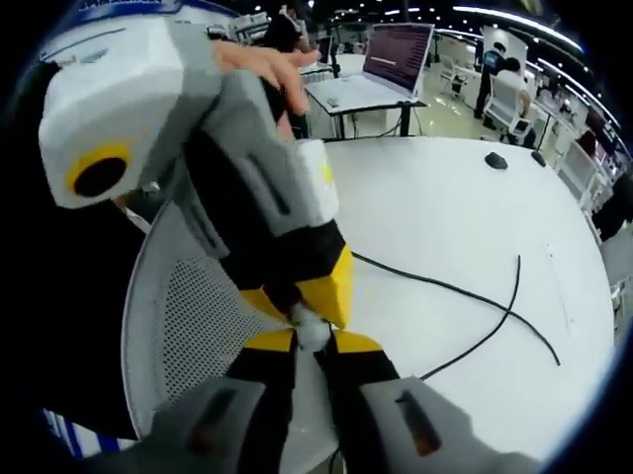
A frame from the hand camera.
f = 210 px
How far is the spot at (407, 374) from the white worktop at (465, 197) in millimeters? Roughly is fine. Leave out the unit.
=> 410
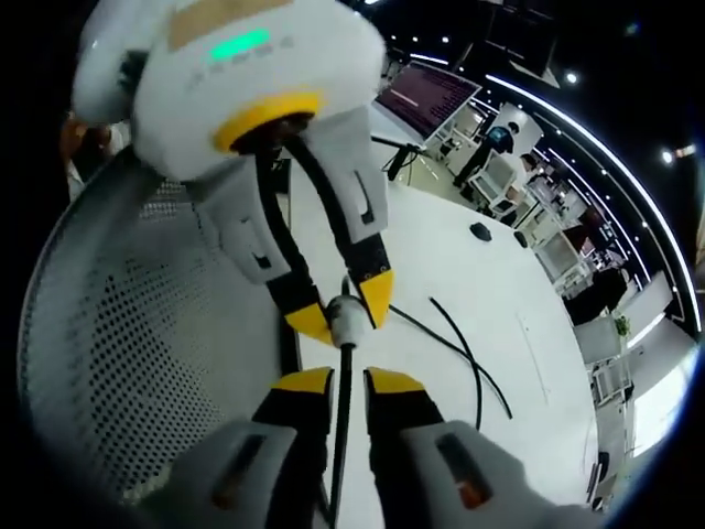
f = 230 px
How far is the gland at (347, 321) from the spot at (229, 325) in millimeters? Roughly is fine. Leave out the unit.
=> 196
